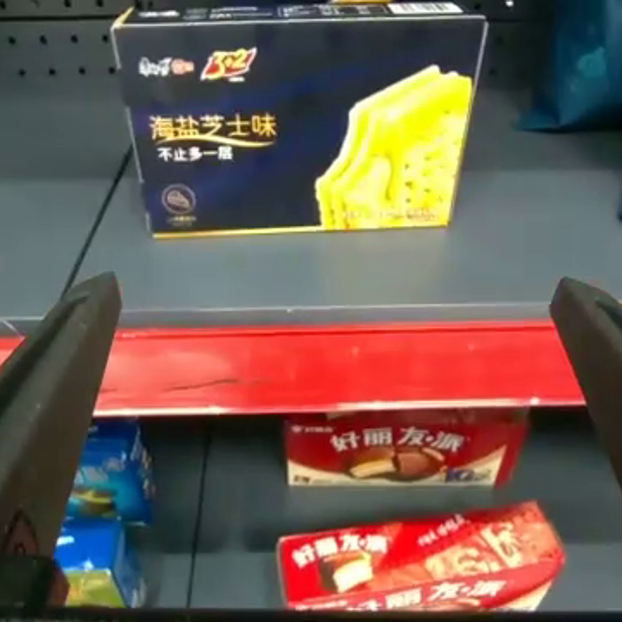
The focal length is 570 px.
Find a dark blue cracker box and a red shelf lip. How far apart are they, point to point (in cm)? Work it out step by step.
Dark blue cracker box: at (294, 116), depth ≈ 27.4 cm
Red shelf lip: at (322, 367), depth ≈ 26.7 cm
Gap across the image ≈ 12.2 cm
Depth gap = 27.4 - 26.7 = 0.7 cm
Straight-line distance = sqrt(gap across the image^2 + depth gap^2) = sqrt(12.2^2 + 0.7^2) = 12.2 cm
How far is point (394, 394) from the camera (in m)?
0.271
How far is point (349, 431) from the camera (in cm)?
61.0
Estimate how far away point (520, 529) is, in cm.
50.2
